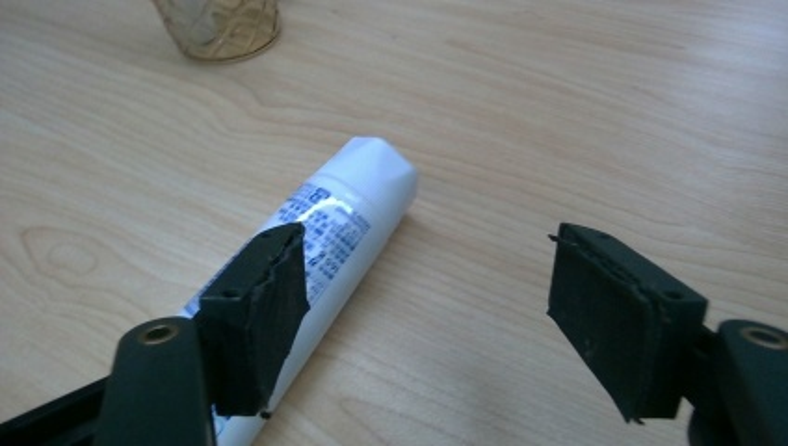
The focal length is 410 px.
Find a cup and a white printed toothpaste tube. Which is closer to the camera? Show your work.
Cup: pixel (222, 30), depth ≈ 24.2 cm
White printed toothpaste tube: pixel (348, 205), depth ≈ 14.0 cm
Depths: 14.0 < 24.2
Answer: white printed toothpaste tube
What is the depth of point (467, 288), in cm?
16.1
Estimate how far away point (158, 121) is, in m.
0.22
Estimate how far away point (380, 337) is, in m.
0.15
